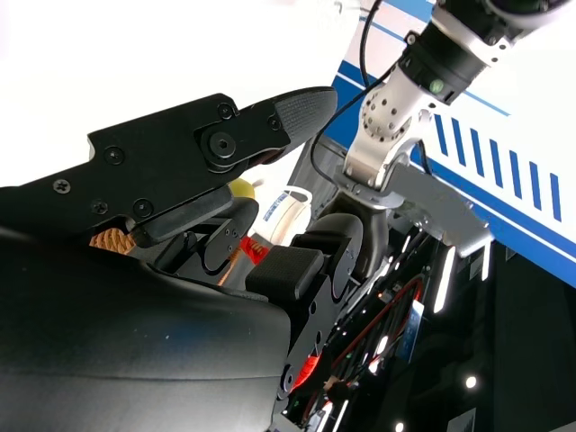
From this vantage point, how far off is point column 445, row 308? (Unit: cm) 430.1 cm
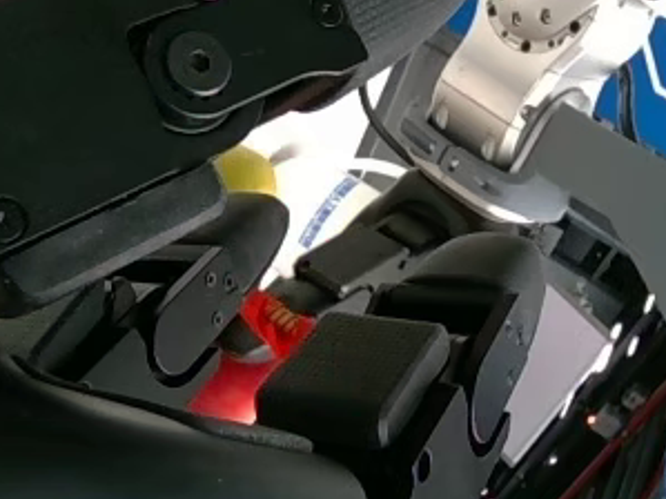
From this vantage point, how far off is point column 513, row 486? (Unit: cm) 553.4 cm
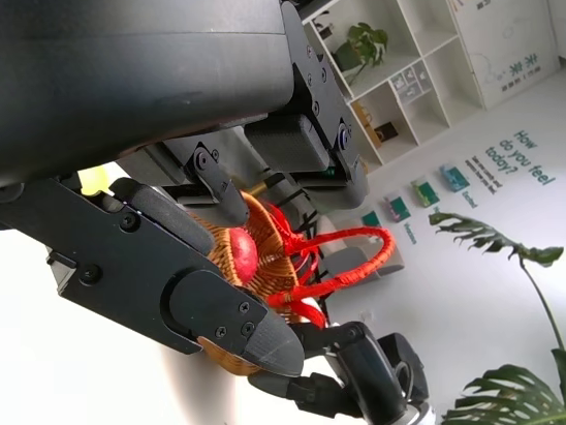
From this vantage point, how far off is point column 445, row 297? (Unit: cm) 291.8 cm
